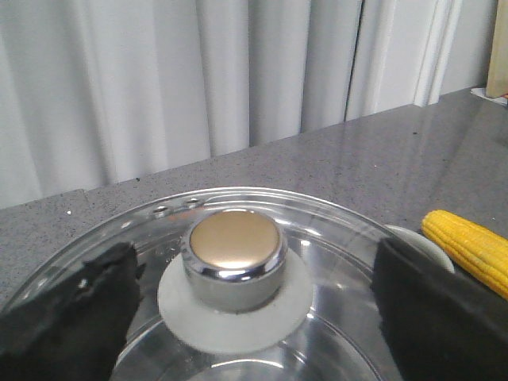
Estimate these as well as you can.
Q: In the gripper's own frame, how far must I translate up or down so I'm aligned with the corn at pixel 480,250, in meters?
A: Move the gripper 0.137 m down.
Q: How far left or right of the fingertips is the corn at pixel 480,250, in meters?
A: 0.229 m right or so.
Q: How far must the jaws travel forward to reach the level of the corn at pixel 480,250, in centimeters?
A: Looks like 24.2 cm.
